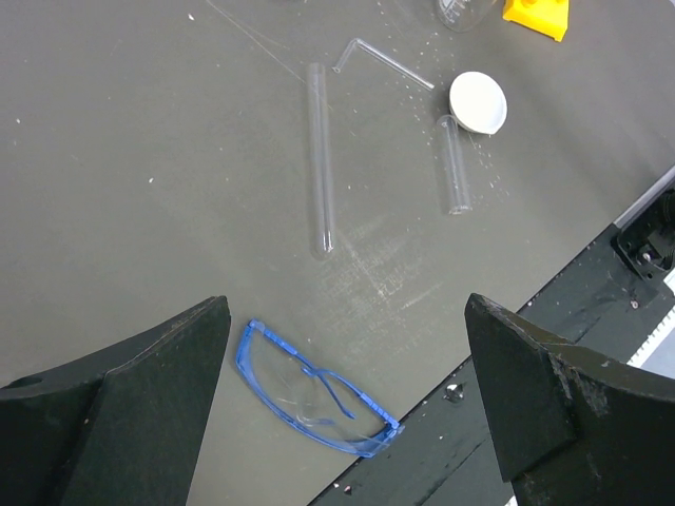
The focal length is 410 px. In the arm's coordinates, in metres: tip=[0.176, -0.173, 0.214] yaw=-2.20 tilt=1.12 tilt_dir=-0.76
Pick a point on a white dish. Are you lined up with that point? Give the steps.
White dish: pixel (477, 95)
Where the gripper would land, going straight down: (284, 331)
Error right in the image ~ 0.184 m
Error up in the image ~ 0.238 m
Image right, in the arm's axes = (cos(yaw), sin(yaw)) = (cos(-2.20), sin(-2.20)) = (-0.589, -0.808)
Image up, in the arm's axes = (-sin(yaw), cos(yaw)) = (0.808, -0.589)
Move = error right * image right + error up * image up = 0.184 * (-0.589, -0.808) + 0.238 * (0.808, -0.589) = (0.084, -0.289) m
Goal = tip + move = (0.176, -0.173) + (0.084, -0.289) = (0.260, -0.462) m
Length of the move = sqrt(0.084**2 + (-0.289)**2) = 0.301 m
Lined up (within 0.02 m)? 0.301 >= 0.02, so no
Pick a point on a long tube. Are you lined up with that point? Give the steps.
Long tube: pixel (320, 141)
Where the gripper would land, going straight down: (284, 331)
Error right in the image ~ 0.026 m
Error up in the image ~ 0.173 m
Image right, in the arm's axes = (cos(yaw), sin(yaw)) = (cos(-2.20), sin(-2.20)) = (-0.589, -0.808)
Image up, in the arm's axes = (-sin(yaw), cos(yaw)) = (0.808, -0.589)
Move = error right * image right + error up * image up = 0.026 * (-0.589, -0.808) + 0.173 * (0.808, -0.589) = (0.124, -0.123) m
Goal = tip + move = (0.176, -0.173) + (0.124, -0.123) = (0.300, -0.296) m
Length of the move = sqrt(0.124**2 + (-0.123)**2) = 0.175 m
Lined up (within 0.02 m)? 0.175 >= 0.02, so no
